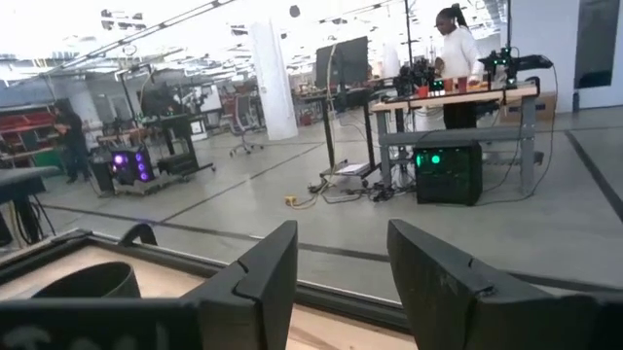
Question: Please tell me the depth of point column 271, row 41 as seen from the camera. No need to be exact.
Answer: approximately 522 cm

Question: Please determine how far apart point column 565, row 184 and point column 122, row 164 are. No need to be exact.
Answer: approximately 506 cm

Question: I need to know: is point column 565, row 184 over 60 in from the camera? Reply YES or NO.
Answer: YES

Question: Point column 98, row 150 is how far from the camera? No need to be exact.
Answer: approximately 468 cm

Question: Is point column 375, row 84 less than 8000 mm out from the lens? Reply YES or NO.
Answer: YES

